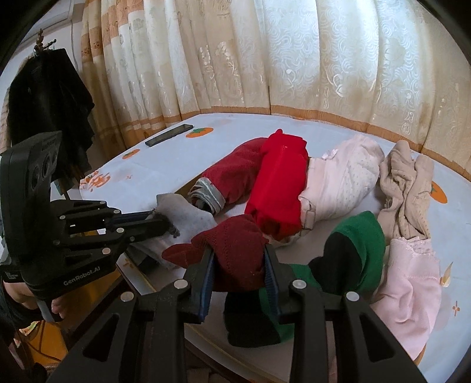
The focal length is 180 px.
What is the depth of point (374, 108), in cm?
33.6
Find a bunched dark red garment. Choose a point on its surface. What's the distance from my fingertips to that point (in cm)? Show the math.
Where the fingertips would meet: at (239, 252), depth ≈ 12.9 cm
Bunched dark red garment: at (235, 244), depth ≈ 10.3 cm
Forward = object depth − fingertip depth = 10.3 − 12.9 = -2.6 cm
Right of the fingertips ≈ -0.2 cm
Down from the fingertips ≈ -1.2 cm
Distance = √(forward² + right² + down²) = √((-2.6)² + (-0.2)² + (-1.2)²) = 2.9 cm
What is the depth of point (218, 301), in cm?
14.2
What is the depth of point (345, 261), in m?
0.096
